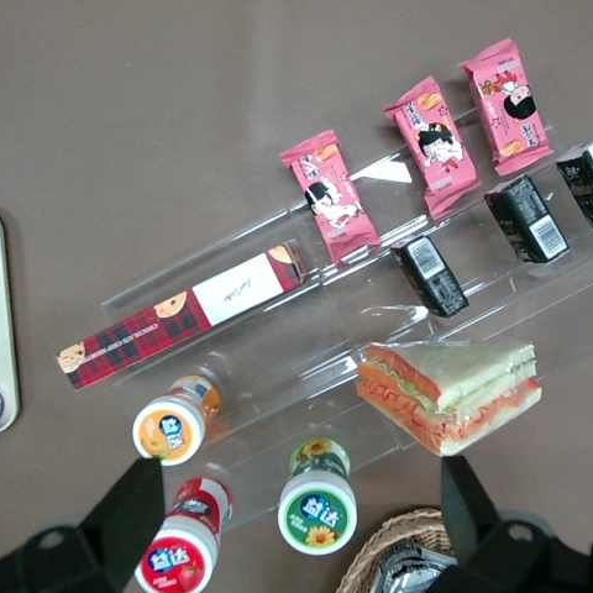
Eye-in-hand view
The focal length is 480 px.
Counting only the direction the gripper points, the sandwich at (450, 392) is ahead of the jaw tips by 5.5 in.
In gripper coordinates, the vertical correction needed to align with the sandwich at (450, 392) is 0.9 in down.
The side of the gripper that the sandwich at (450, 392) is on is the right.
